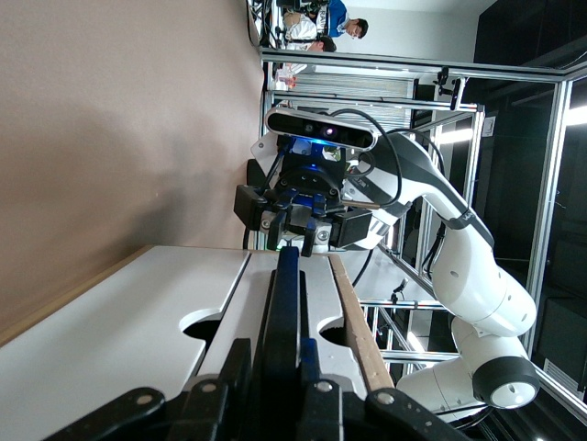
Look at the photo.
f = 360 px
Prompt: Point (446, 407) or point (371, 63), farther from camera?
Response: Point (371, 63)

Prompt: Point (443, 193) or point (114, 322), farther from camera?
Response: Point (443, 193)

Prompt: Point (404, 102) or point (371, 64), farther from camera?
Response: Point (404, 102)

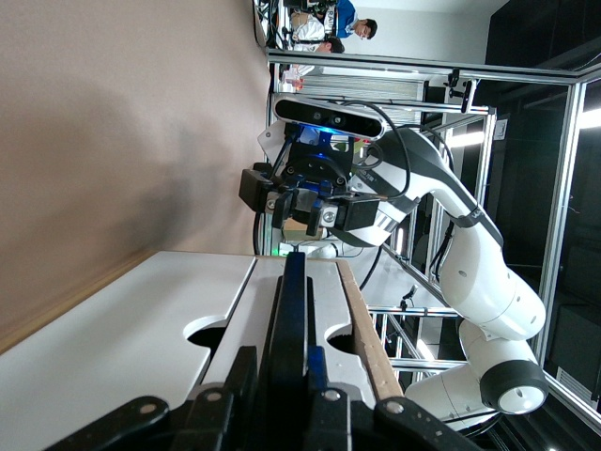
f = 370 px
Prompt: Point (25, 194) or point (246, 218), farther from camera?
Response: Point (246, 218)

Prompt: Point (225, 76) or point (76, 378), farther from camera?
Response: Point (225, 76)

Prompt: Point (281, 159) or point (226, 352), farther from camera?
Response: Point (281, 159)

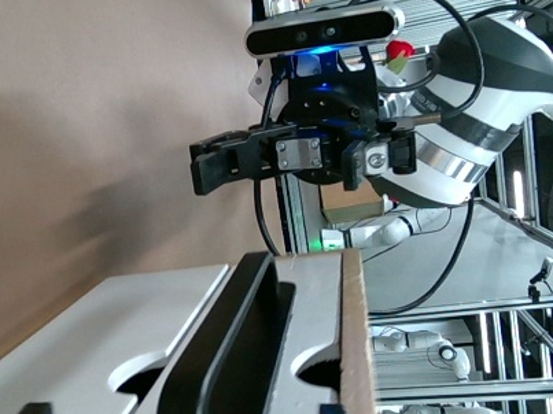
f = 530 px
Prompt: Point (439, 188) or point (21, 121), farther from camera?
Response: Point (439, 188)

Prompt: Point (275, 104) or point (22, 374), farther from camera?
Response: Point (275, 104)

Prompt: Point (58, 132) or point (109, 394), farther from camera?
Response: Point (58, 132)

